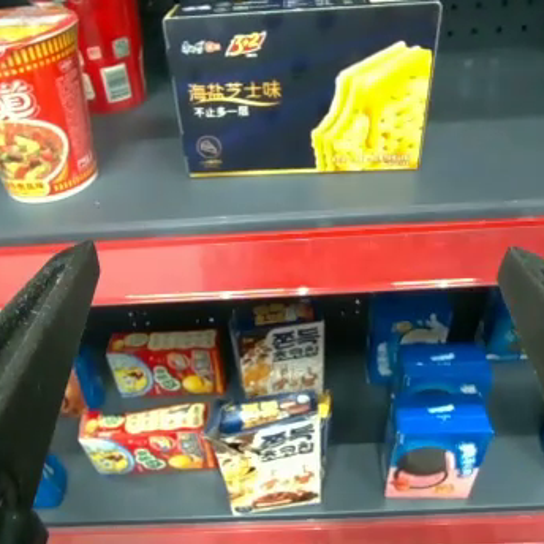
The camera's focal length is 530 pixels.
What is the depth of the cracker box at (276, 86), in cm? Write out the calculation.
Real span ≈ 15.6 cm
Edge pixels: (174, 90), (430, 82)
Span in the image = √((430 - 174)² + (90 - 82)²) = 256 px
Distance from the camera = focal length × real span / span in the image = 530 × 15.6 / 256 = 32.3 cm
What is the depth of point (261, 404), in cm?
53.0
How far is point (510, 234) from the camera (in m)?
0.31
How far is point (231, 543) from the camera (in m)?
0.60
